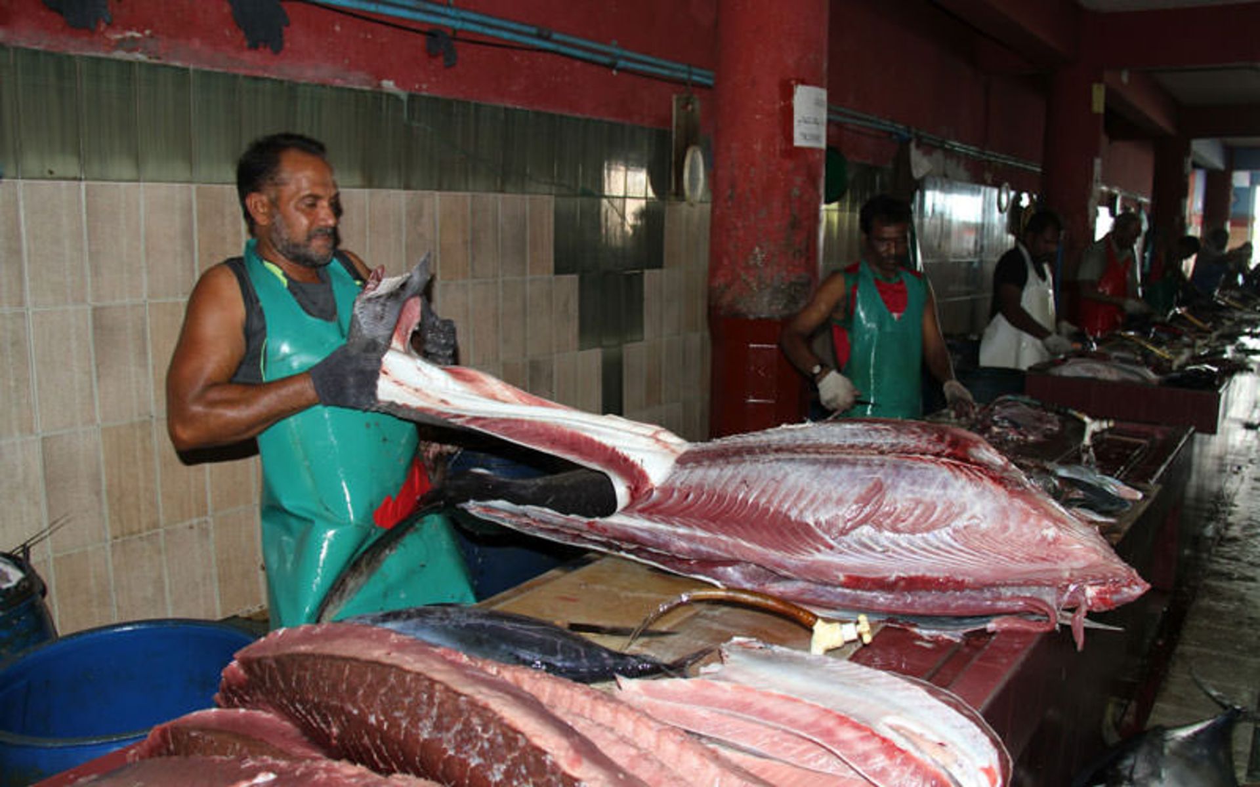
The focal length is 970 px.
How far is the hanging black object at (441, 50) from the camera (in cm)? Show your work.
Edges: (445, 31), (445, 68)
Actual size ≈ 16.8 cm
Size in the image = 68 - 31 = 37 px
Depth = focal length * actual size / size in the image = 970 * 16.8 / 37 = 440.4 cm
